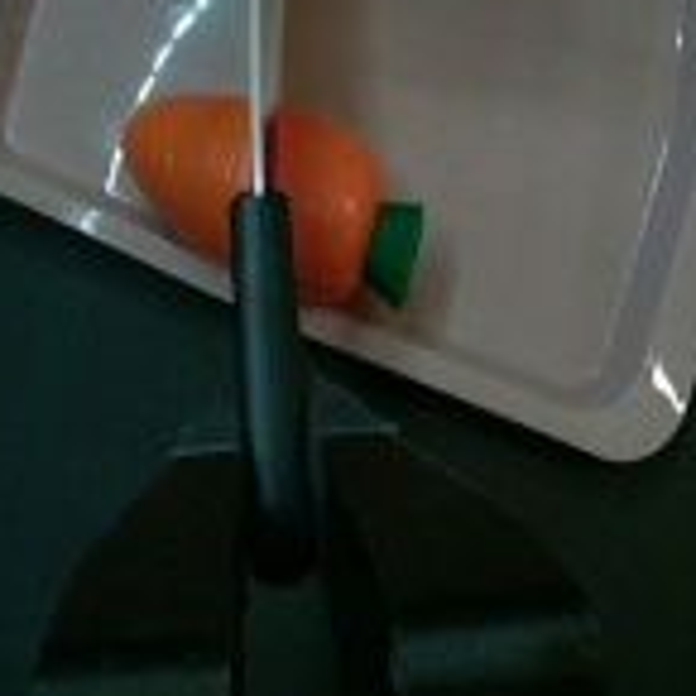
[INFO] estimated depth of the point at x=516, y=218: 0.212 m
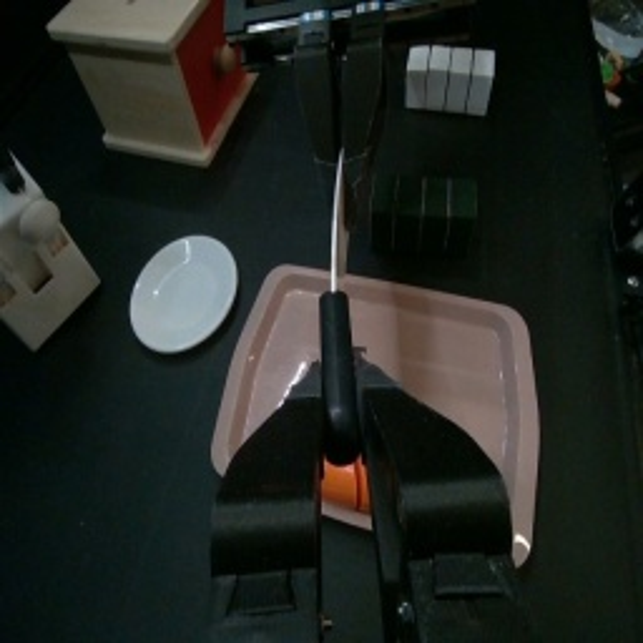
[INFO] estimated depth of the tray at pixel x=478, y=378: 0.292 m
